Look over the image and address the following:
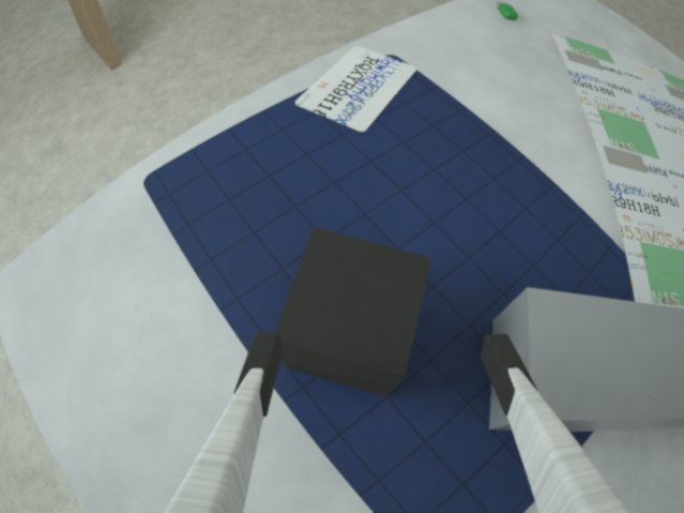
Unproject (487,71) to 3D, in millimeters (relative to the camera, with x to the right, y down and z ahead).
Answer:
(117, -149, 298)

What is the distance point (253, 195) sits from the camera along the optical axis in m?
0.231

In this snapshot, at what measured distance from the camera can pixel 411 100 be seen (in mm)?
273

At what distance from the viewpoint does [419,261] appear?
160mm

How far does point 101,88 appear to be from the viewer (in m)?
1.213

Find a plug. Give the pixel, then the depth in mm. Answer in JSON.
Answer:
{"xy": [506, 11], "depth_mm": 338}

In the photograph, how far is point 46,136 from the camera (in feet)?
3.637

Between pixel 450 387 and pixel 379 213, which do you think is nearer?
pixel 450 387

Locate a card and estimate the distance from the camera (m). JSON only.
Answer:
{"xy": [356, 88], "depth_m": 0.276}

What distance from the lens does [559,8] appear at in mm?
374

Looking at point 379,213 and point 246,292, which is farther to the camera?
point 379,213

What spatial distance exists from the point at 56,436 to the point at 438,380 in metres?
0.195

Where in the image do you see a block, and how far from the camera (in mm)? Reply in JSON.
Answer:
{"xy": [352, 312], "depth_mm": 149}

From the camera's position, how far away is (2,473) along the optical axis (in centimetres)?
64.0

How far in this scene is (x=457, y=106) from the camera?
27.3 centimetres

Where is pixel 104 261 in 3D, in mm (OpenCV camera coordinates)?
(-135, 3, 210)

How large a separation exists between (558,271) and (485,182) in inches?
2.74

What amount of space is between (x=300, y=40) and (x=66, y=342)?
139.4 cm

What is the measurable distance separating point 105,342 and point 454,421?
17.8cm
